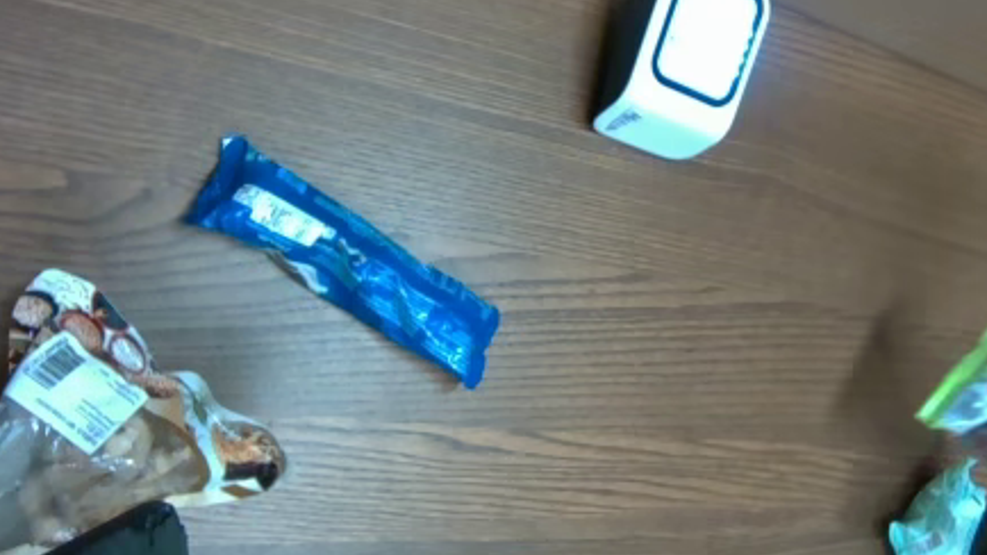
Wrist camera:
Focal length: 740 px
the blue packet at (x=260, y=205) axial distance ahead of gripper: 305 millimeters.
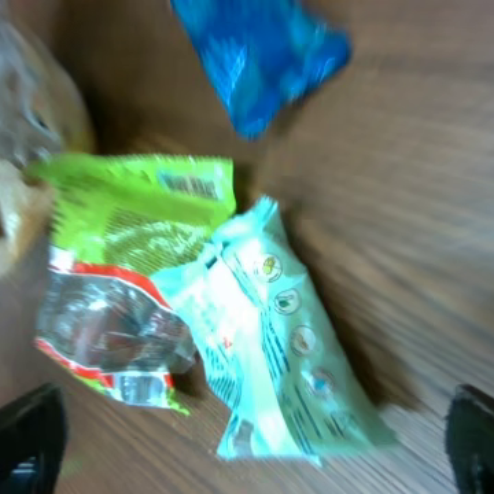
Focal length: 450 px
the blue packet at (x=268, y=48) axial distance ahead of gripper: 144 millimeters.
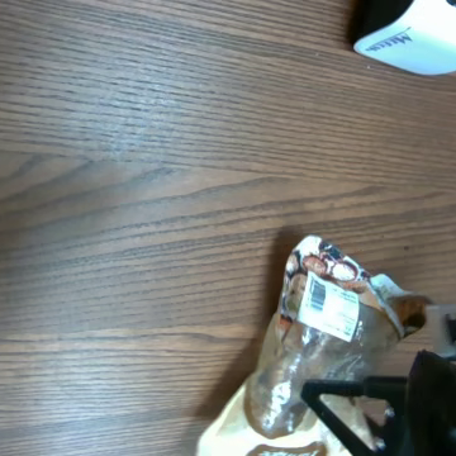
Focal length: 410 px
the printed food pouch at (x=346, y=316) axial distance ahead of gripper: 175 millimeters.
